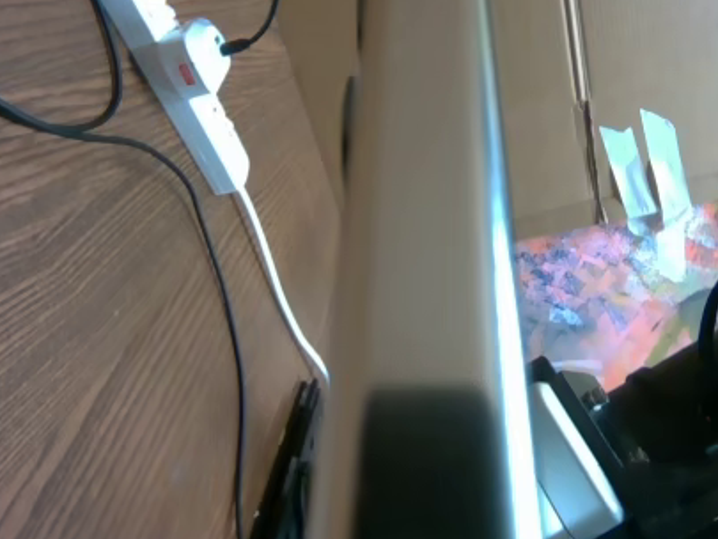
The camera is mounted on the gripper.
If I'm looking through this camera, how far away is the spot at pixel x=295, y=234?
The camera sees the spot at pixel x=295, y=234 at a depth of 75.7 centimetres.
Can you measure the spot at pixel x=323, y=4 to the spot at pixel x=685, y=215?
The spot at pixel x=685, y=215 lies at a distance from the spot at pixel x=323, y=4 of about 70.8 centimetres.
At what distance from the camera does the spot at pixel x=323, y=4 appear?
The range from the camera to the spot at pixel x=323, y=4 is 86.9 centimetres.
Measure how far the spot at pixel x=295, y=234 and the spot at pixel x=23, y=376 are from each other.
The spot at pixel x=295, y=234 and the spot at pixel x=23, y=376 are 46.0 centimetres apart.
Next: the spot at pixel x=685, y=215 or the spot at pixel x=23, y=376, which is closer to the camera?
Between the spot at pixel x=685, y=215 and the spot at pixel x=23, y=376, the lens is nearest to the spot at pixel x=23, y=376.
Length of the straight line joining the spot at pixel x=422, y=348 and the spot at pixel x=532, y=282?
The distance of the spot at pixel x=422, y=348 from the spot at pixel x=532, y=282 is about 104.9 centimetres.
The spot at pixel x=523, y=245 — depth?
Seen from the camera, the spot at pixel x=523, y=245 lies at a depth of 101.8 centimetres.
